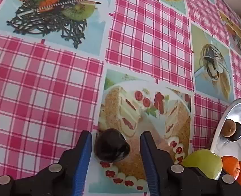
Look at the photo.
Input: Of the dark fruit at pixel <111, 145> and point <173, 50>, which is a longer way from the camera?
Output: point <173, 50>
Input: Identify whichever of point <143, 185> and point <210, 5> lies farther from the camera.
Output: point <210, 5>
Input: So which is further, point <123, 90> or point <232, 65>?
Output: point <232, 65>
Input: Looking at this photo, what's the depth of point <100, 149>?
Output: 13.1 cm
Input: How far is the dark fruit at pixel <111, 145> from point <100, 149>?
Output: 1.0 cm
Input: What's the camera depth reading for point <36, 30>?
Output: 14.1 cm
